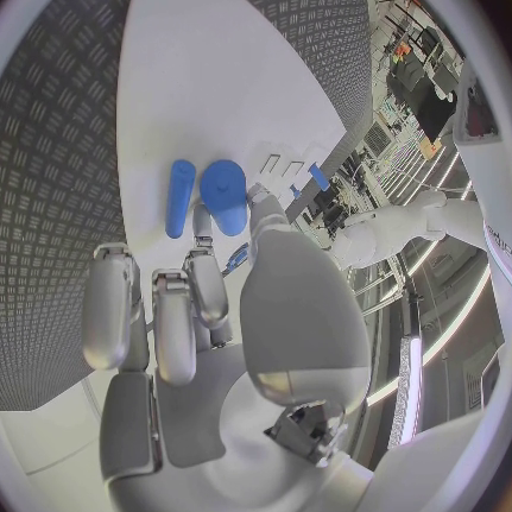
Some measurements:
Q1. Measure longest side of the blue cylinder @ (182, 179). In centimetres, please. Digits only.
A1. 4.8

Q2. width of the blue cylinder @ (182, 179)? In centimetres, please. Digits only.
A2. 1.4

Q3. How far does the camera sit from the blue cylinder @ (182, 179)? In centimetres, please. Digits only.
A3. 8.2

